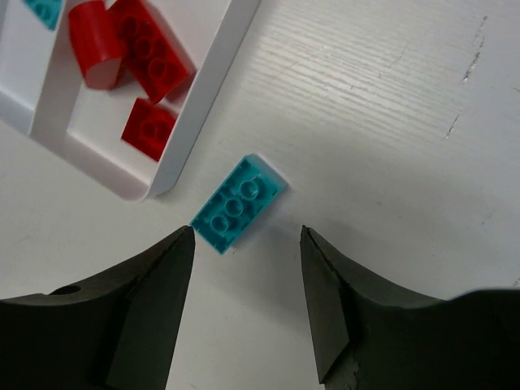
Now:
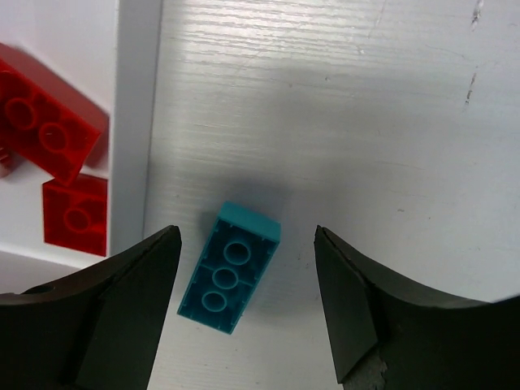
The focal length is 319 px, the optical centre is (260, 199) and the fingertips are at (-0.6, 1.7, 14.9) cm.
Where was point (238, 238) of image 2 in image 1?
[253, 178]
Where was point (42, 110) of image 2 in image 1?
[157, 49]
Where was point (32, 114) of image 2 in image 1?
[150, 50]
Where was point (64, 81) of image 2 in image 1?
[176, 39]
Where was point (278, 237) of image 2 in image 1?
[280, 187]
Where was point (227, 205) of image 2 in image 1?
[253, 154]
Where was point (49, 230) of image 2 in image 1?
[128, 130]
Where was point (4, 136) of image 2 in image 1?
[126, 59]
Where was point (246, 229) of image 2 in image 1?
[261, 173]
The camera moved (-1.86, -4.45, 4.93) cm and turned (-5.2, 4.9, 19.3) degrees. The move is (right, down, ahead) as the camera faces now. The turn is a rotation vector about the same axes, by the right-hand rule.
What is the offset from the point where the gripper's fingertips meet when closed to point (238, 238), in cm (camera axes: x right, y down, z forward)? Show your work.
Same point in image 1: (253, 178)
Lens distortion: small
Without the rotation = (253, 178) rotated by (5.2, -4.9, -19.3) degrees = (214, 157)
Parallax in y = 157 - 238 = -81 px
Pixels from centre = 157 - 199 = -42 px
Depth = (focal length * move down - pixels from centre * move ahead) / parallax = (319 * (-4.45) - (-42) * 4.93) / (-81) = (-1419.55 - (-207.06)) / (-81) = -1212.49 / (-81) = 15.0 cm
Right of the camera = (x - centre x) * depth / focal length = (238 - 260) * 15.0 / 319 = -1.0 cm
Down from the camera = (y - centre y) * depth / focal length = (238 - 199) * 15.0 / 319 = 1.8 cm
Offset = (right, down, depth) - fingertips = (-1.0, 1.8, 15.0) - (-0.6, 1.7, 14.9) = (-0.4, 0.1, 0.1) cm
Is that point where the fingertips would close? yes
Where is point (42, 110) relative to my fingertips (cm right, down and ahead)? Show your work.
Same point in image 1: (157, 49)
Lens distortion: small
Without the rotation = (157, 49) rotated by (5.2, -4.9, -19.3) degrees = (68, 58)
Parallax in y = 58 - 110 = -52 px
Pixels from centre = 58 - 199 = -141 px
Depth = (focal length * move down - pixels from centre * move ahead) / parallax = (319 * (-4.45) - (-141) * 4.93) / (-52) = (-1419.55 - (-695.13)) / (-52) = -724.42 / (-52) = 13.9 cm
Right of the camera = (x - centre x) * depth / focal length = (42 - 260) * 13.9 / 319 = -9.5 cm
Down from the camera = (y - centre y) * depth / focal length = (110 - 199) * 13.9 / 319 = -3.9 cm
Offset = (right, down, depth) - fingertips = (-9.5, -3.9, 13.9) - (-0.6, 1.7, 14.9) = (-8.9, -5.6, -1.0) cm
Is that point where the fingertips would close? no
